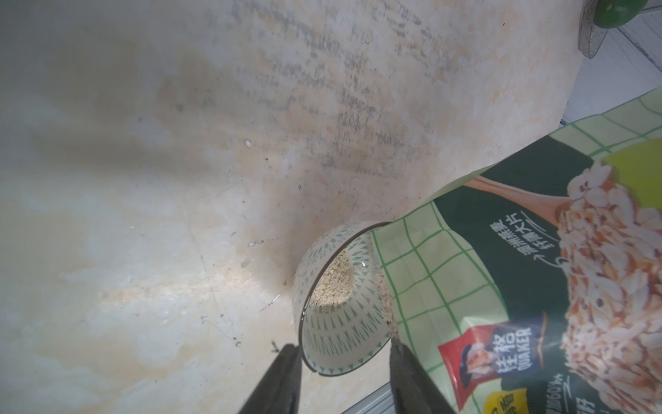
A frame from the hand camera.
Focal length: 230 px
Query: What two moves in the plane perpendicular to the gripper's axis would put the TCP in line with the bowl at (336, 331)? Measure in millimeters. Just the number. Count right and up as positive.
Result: -2, -84
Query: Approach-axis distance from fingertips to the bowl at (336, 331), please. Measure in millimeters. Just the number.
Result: 76
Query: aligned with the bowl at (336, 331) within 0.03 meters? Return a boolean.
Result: false
